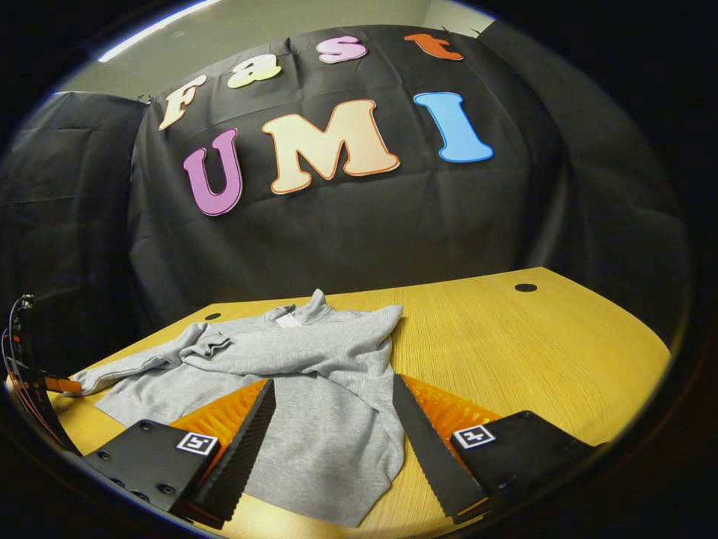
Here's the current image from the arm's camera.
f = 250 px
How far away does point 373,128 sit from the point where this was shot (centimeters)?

roughly 57.5 cm

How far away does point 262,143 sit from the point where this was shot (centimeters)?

roughly 61.6 cm

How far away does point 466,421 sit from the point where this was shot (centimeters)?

roughly 8.2 cm

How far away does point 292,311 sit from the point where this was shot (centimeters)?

roughly 55.2 cm

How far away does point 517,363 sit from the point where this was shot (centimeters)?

roughly 23.4 cm

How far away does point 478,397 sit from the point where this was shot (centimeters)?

roughly 20.1 cm

